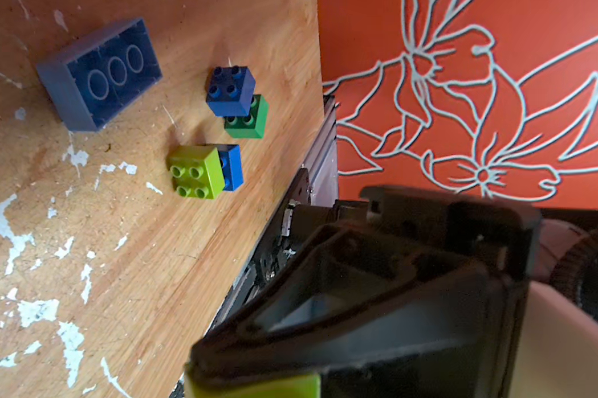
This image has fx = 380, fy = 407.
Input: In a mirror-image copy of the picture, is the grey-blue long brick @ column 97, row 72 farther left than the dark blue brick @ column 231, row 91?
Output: no
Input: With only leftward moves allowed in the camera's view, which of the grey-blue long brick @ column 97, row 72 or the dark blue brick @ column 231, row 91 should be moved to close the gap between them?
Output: the dark blue brick
